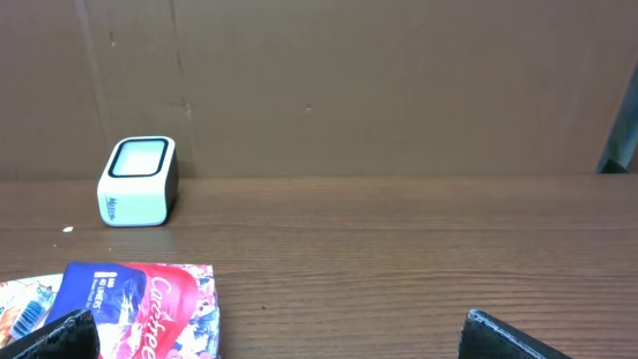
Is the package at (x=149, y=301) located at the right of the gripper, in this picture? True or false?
False.
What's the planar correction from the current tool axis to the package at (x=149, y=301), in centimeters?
It's 9.3 centimeters to the left and 11.5 centimeters down in the gripper's frame.
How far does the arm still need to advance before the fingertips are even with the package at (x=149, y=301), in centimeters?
Around 14.2 centimeters to go.
